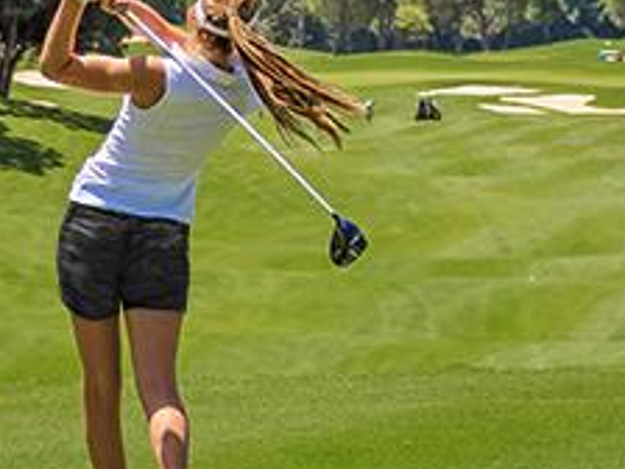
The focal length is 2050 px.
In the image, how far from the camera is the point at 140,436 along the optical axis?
1391 cm

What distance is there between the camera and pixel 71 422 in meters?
14.1

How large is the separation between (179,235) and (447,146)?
6601 cm

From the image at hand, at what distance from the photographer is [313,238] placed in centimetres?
4697

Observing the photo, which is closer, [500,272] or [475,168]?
[500,272]

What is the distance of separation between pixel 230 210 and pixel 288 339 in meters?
20.3

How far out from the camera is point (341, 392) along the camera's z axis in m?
15.7

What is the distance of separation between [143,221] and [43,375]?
20.7 m

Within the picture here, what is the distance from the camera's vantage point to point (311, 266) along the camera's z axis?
41.5 meters

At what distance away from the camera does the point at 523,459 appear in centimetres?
1228

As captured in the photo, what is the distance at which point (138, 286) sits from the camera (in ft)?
30.0

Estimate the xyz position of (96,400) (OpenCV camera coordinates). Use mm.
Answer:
(-993, 762, 9395)

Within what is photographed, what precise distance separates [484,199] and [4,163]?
499 inches

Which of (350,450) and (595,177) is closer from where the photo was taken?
(350,450)

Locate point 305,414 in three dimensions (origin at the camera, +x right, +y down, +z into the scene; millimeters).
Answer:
(-50, 1259, 14357)

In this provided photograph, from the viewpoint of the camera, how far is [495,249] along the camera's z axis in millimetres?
43986

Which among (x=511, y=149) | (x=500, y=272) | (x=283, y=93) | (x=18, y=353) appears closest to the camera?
(x=283, y=93)

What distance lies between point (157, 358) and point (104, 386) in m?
0.29

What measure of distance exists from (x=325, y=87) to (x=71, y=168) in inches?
1840

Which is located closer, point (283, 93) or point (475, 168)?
point (283, 93)

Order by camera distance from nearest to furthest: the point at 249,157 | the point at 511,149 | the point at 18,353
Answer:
1. the point at 18,353
2. the point at 249,157
3. the point at 511,149

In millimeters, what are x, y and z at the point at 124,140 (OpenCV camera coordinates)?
(-838, -416, 9075)

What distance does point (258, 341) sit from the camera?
31.6 metres
